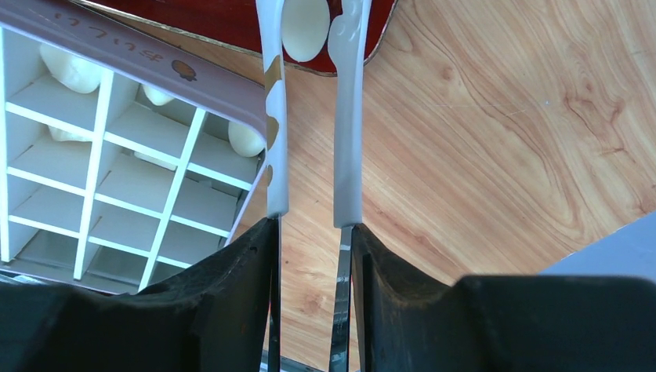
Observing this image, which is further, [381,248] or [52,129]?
[52,129]

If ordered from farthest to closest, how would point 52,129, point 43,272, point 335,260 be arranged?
point 335,260
point 43,272
point 52,129

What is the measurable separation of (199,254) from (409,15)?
0.743ft

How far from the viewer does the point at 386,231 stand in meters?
0.316

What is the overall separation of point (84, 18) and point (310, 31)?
12.1cm

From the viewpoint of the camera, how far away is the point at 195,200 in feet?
0.795

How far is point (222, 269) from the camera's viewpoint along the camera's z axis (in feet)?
0.290

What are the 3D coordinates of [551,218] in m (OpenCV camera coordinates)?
(0.212, 0.031, 0.319)

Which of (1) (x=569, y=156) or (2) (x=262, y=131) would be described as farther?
(1) (x=569, y=156)

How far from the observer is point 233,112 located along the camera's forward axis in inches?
7.04

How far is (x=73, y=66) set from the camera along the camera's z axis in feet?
0.605

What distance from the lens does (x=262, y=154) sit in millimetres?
227

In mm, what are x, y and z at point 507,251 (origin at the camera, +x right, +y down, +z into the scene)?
(184, 67, 344)

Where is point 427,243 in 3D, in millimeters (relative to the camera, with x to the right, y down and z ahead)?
(97, 56, 329)

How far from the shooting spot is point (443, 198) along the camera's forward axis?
0.295 meters

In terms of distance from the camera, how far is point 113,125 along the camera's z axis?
187 millimetres

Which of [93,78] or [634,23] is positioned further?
[634,23]

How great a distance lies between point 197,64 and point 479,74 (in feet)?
0.605

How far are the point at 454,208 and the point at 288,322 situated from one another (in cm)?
23.4

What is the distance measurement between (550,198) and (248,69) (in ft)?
0.921

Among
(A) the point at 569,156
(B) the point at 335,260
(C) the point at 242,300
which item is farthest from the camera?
(B) the point at 335,260

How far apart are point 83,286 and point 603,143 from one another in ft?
1.380

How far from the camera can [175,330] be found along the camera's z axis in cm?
5.2
